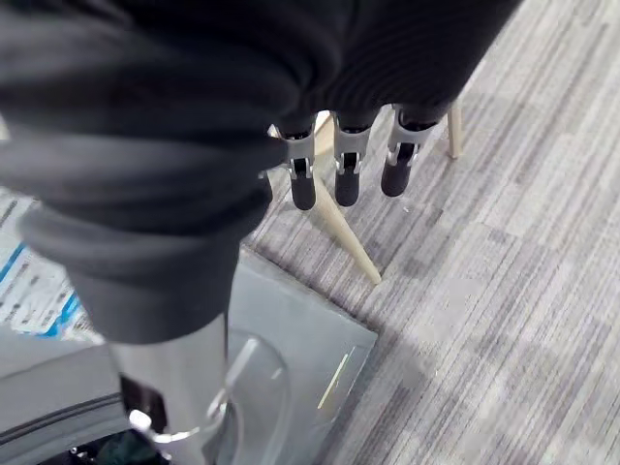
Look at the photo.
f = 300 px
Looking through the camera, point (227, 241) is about 6.1 centimeters away.
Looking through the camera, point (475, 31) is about 6.3 centimeters away.
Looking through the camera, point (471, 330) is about 49.6 centimeters away.
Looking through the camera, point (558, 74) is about 59.2 centimeters away.
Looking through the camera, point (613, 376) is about 40.9 centimeters away.
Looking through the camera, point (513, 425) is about 43.5 centimeters away.
